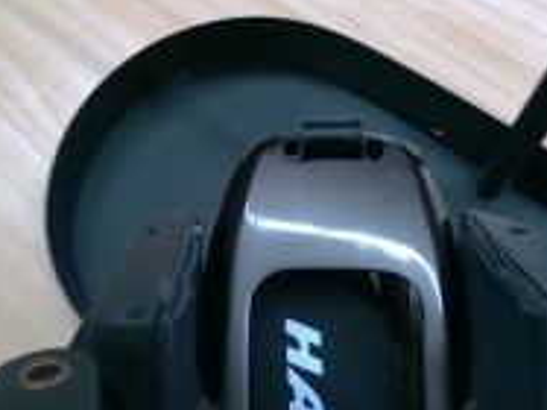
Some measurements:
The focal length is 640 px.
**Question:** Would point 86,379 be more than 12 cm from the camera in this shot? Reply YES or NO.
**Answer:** NO

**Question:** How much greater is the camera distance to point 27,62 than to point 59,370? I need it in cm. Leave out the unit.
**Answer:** 23.2

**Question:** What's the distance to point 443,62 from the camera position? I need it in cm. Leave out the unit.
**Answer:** 29.0

